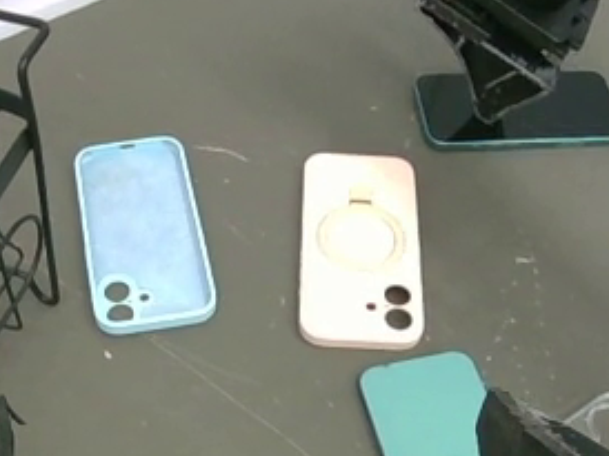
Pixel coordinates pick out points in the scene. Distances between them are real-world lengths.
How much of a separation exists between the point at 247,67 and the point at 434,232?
204 millimetres

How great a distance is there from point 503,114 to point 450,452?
275 mm

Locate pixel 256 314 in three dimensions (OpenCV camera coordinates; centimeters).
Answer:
(-3.0, 5.4, 53.8)

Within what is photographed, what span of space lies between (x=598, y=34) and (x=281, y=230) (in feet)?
1.084

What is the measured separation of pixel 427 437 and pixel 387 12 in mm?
383

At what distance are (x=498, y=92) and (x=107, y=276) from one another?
280 mm

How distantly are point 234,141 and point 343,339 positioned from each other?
0.607 feet

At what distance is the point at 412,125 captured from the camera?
2.139 ft

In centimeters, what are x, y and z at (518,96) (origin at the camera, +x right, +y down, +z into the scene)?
(13.7, -8.4, 58.2)

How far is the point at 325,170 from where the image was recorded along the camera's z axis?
606 mm

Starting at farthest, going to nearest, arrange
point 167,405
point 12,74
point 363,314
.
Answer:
point 12,74
point 363,314
point 167,405

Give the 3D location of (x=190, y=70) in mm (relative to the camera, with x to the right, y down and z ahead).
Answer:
(-89, -121, 677)

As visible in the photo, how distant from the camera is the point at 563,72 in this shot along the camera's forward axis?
27.25 inches

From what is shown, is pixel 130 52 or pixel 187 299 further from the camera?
pixel 130 52

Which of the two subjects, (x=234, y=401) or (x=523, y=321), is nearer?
(x=234, y=401)

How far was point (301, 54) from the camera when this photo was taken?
69.5 centimetres

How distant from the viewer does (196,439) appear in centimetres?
48.2

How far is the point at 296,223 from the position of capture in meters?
0.586

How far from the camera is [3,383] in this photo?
1.624 ft

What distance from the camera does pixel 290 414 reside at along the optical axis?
1.627 feet

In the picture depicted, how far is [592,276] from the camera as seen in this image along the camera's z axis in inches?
22.60

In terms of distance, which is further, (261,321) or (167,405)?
(261,321)

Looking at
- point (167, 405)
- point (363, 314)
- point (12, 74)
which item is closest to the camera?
point (167, 405)
